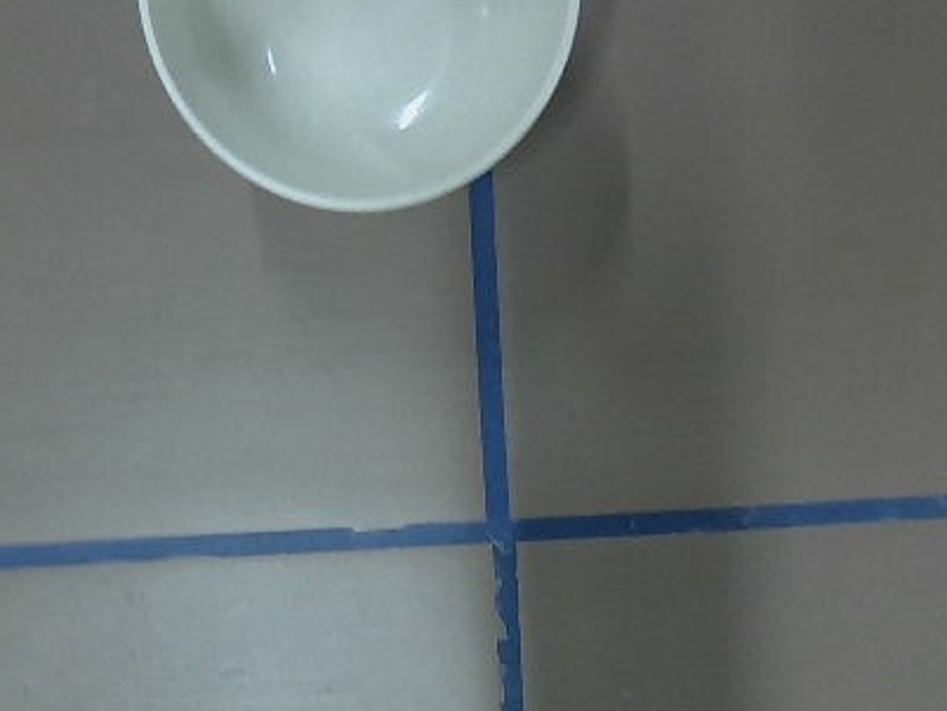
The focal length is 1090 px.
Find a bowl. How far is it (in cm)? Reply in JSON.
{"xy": [361, 45], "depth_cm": 43.8}
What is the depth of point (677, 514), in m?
0.46
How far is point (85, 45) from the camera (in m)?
0.44
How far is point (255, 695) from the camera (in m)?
0.47
